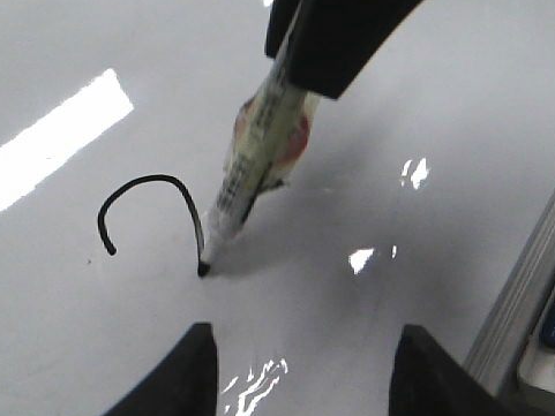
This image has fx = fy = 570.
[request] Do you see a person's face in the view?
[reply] No, there is no face in view.
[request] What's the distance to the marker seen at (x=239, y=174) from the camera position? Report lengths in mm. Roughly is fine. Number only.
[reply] 211
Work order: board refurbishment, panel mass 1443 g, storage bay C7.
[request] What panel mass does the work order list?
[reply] The work order lists a panel mass of 1443 g.
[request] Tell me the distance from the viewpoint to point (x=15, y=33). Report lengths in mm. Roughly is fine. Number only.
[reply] 259
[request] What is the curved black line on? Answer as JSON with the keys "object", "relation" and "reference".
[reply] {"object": "curved black line", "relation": "on", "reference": "glossy grey surface"}
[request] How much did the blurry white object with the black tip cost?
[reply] I can't tell its price from a photo.
